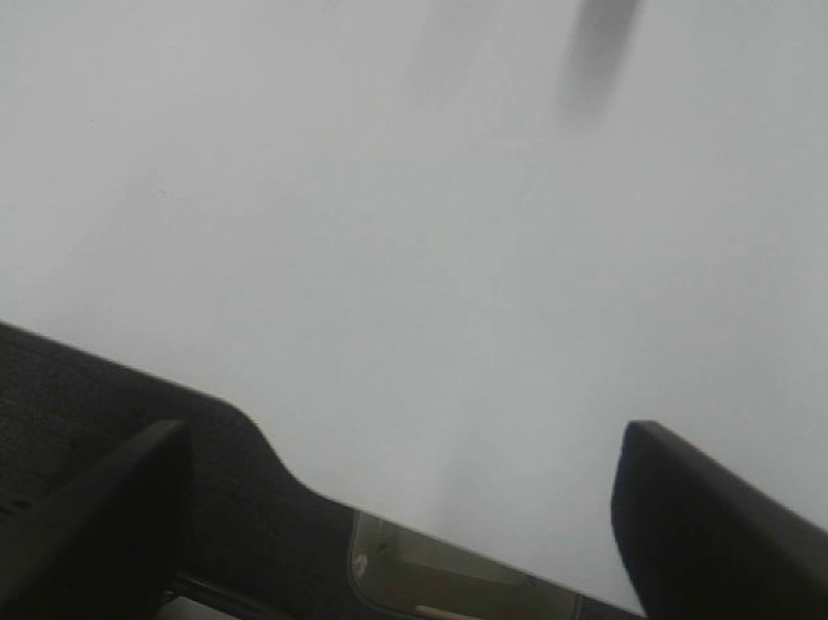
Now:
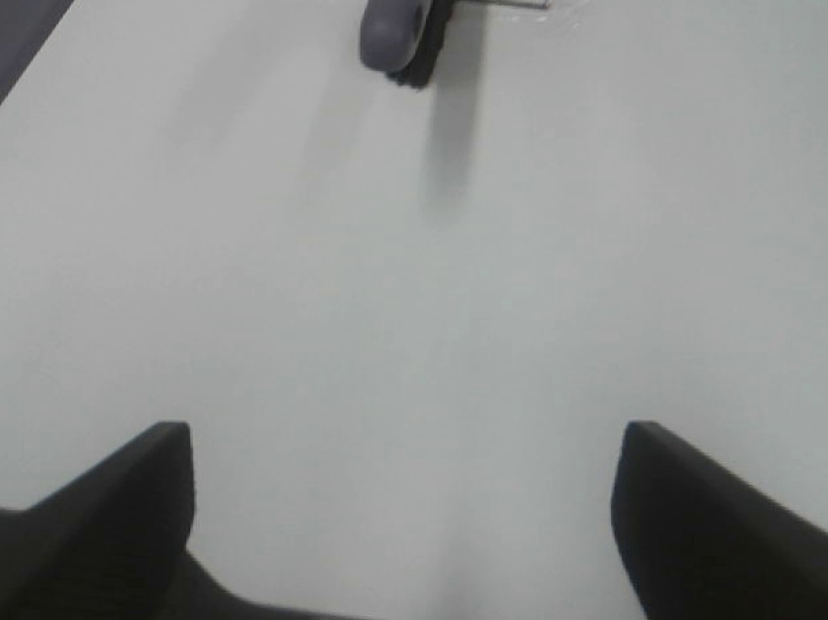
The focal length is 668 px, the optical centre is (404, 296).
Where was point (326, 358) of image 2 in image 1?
[424, 261]
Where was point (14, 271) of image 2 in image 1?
[112, 103]
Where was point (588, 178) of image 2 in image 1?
[766, 102]
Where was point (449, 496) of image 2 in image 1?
[531, 435]
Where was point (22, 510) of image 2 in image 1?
[100, 359]
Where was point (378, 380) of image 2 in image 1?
[476, 297]
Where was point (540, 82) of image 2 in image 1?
out of view
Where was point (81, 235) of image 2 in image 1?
[184, 74]
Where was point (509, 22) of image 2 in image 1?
out of view
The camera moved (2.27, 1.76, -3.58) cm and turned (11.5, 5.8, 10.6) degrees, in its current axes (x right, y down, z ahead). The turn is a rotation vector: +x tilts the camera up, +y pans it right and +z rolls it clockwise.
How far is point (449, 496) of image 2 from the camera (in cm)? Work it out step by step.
Match in image 1: (531, 435)
Lens distortion: small
Corrected for the turn = (531, 435) rotated by (-11.5, -5.8, -10.6) degrees = (505, 557)
Parallax in y = 557 - 496 = 61 px
Pixels from centre = 557 - 296 = 261 px
Depth = (focal length * move down - pixels from centre * move ahead) / parallax = (668 * 1.76 - 261 * (-3.58)) / 61 = (1175.68 - (-934.38)) / 61 = 2110.06 / 61 = 34.6 cm
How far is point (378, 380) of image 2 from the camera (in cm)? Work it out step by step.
Match in image 1: (476, 297)
Lens distortion: small
Corrected for the turn = (476, 297) rotated by (-11.5, -5.8, -10.6) degrees = (420, 425)
Parallax in y = 425 - 380 = 45 px
Pixels from centre = 425 - 296 = 129 px
Depth = (focal length * move down - pixels from centre * move ahead) / parallax = (668 * 1.76 - 129 * (-3.58)) / 45 = (1175.68 - (-461.82)) / 45 = 1637.5 / 45 = 36.4 cm
